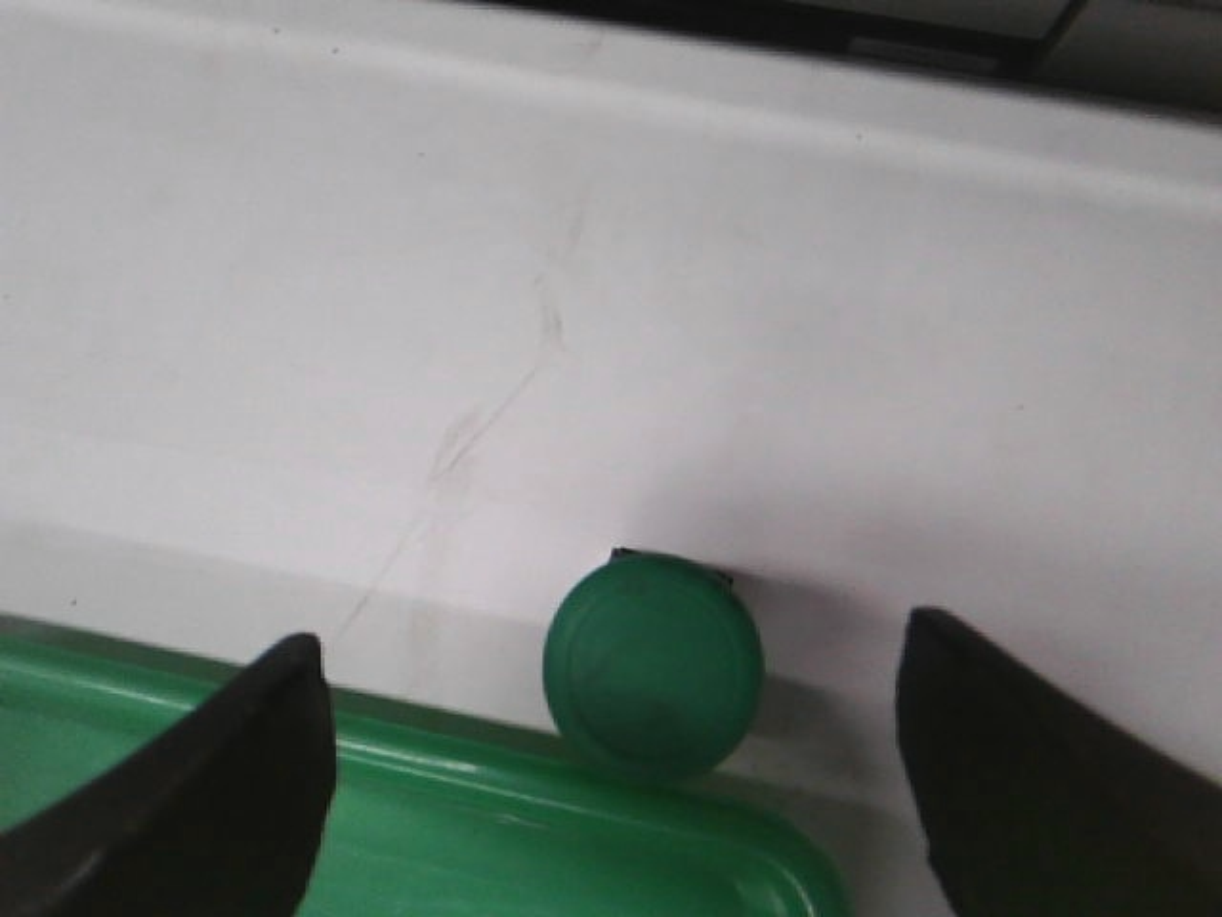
### The green plastic tray at 455,826 is fixed in place; which horizontal direction should the small green mushroom-cap push button at 652,654 be shifted to reach it?
Options: left | right
left

### To drag the small green mushroom-cap push button at 652,654 across to the green plastic tray at 455,826, does it go up or down in the image?
Options: up | down
down

### The small green mushroom-cap push button at 652,654 wider than 7 cm?
Options: No | Yes
No

